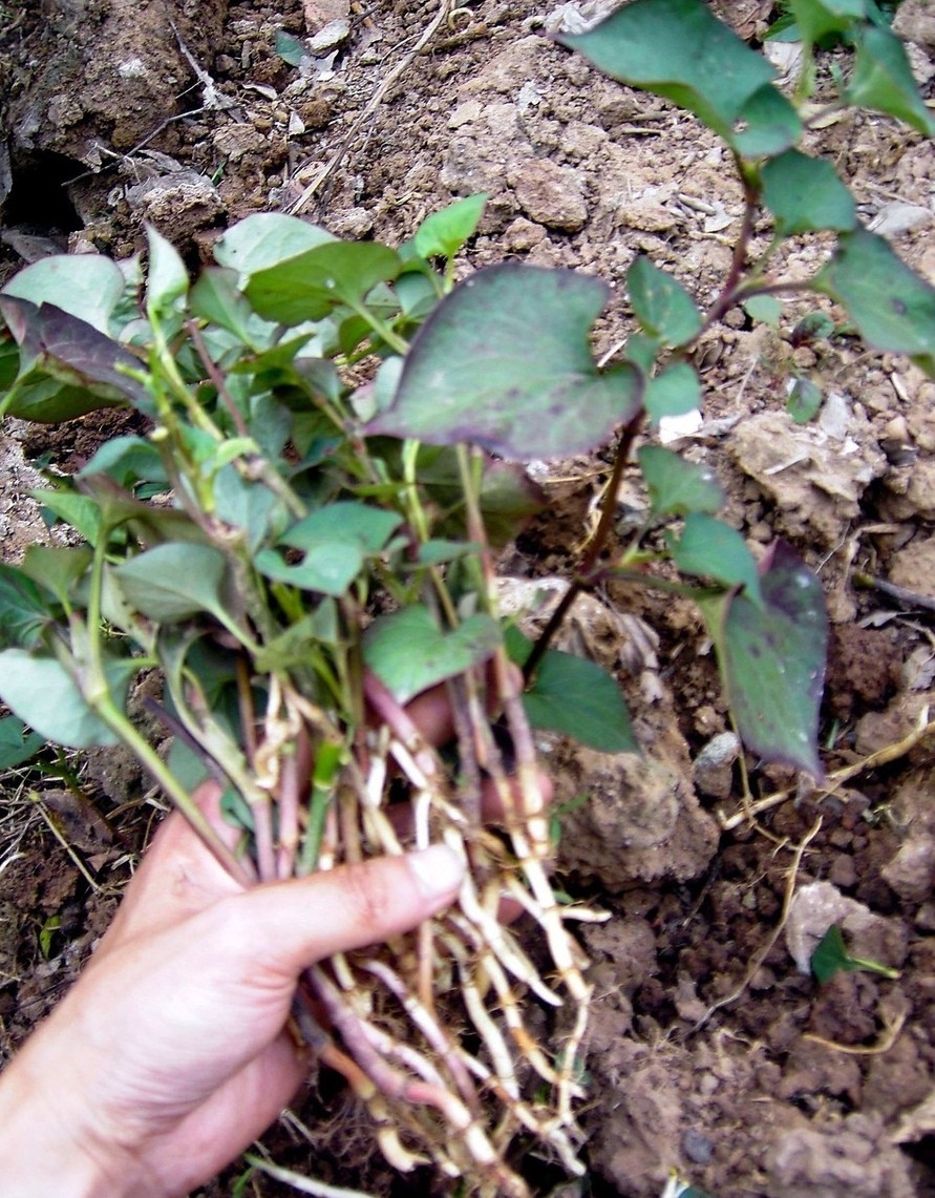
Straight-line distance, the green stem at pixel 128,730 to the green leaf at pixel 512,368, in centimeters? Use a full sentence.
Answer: The direct distance between the green stem at pixel 128,730 and the green leaf at pixel 512,368 works out to 14.5 centimeters.
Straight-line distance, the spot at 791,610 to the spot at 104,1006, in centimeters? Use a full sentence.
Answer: The direct distance between the spot at 791,610 and the spot at 104,1006 works out to 21.7 centimeters.
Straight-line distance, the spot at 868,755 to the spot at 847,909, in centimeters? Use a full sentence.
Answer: The direct distance between the spot at 868,755 and the spot at 847,909 works out to 5.6 centimeters.
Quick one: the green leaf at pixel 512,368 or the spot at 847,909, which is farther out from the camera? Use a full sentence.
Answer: Of the two, the spot at 847,909 and the green leaf at pixel 512,368, the farther is the spot at 847,909.
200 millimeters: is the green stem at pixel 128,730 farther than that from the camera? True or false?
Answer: true
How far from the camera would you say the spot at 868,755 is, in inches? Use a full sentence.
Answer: Measured from the camera, the spot at 868,755 is 20.7 inches away.
